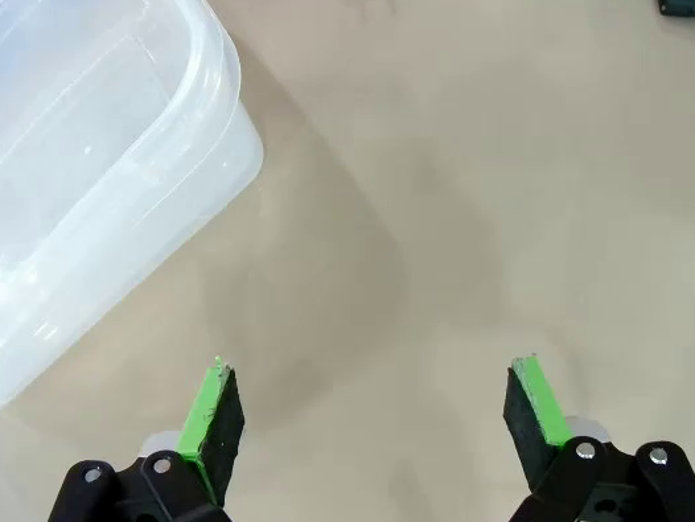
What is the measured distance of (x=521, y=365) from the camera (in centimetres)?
12.8

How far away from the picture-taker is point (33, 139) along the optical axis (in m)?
0.282

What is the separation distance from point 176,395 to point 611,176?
274 mm

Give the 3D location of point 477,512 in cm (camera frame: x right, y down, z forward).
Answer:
(6.8, 13.6, 22.7)

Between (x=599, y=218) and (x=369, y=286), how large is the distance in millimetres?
128

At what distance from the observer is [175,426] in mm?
259

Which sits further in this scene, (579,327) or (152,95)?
(152,95)

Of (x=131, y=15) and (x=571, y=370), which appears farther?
(x=131, y=15)

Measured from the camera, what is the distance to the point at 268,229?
0.846 feet

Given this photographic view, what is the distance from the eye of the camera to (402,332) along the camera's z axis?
0.242 meters

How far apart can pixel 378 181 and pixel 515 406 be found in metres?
0.152

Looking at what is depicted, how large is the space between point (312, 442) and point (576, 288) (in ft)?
0.529

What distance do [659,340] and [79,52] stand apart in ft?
1.321

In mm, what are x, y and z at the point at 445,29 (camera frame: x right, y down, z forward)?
(56, -134, 251)

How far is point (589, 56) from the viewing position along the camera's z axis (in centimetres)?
23.5

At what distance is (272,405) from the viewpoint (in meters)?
0.250

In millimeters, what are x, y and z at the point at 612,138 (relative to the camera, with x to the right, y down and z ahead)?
(146, -68, 230)

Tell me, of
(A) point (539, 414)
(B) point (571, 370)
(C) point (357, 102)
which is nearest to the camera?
(A) point (539, 414)

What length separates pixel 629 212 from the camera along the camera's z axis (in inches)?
8.90

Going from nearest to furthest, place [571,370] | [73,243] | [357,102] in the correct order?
[73,243] → [571,370] → [357,102]

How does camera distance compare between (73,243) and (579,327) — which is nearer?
(73,243)

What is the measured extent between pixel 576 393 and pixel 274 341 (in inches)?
6.41

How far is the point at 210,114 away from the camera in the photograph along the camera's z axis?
0.157 meters
